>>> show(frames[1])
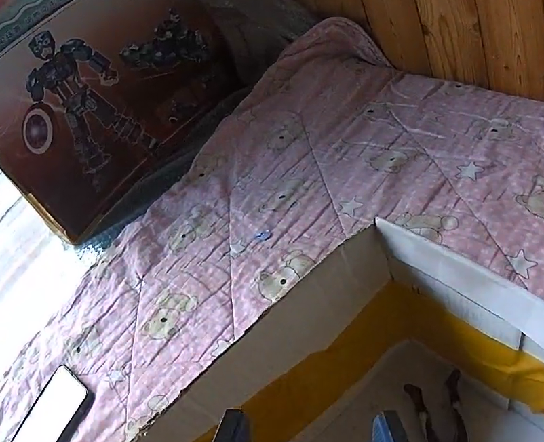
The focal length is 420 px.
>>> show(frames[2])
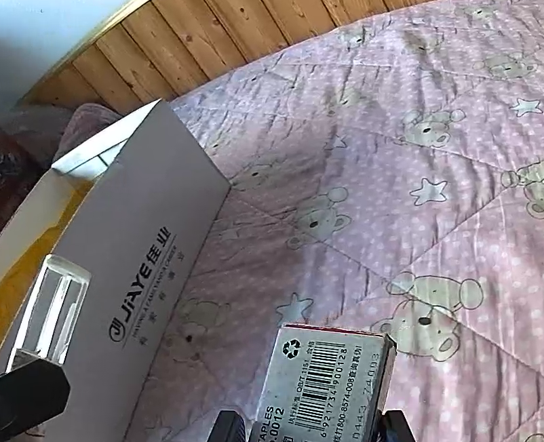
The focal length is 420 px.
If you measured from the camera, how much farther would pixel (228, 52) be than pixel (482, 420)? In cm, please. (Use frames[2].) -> 57.9 centimeters
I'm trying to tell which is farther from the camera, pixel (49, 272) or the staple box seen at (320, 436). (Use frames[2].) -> pixel (49, 272)
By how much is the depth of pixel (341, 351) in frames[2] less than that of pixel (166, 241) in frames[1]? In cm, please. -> 39.3 centimeters
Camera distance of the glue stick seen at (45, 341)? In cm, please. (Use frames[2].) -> 12.2 centimeters
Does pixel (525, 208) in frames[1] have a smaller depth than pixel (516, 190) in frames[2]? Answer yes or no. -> no
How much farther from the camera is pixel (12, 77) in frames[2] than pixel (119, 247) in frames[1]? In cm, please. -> 36.1 centimeters
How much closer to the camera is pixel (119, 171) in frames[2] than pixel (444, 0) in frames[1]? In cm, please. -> 14.5 centimeters
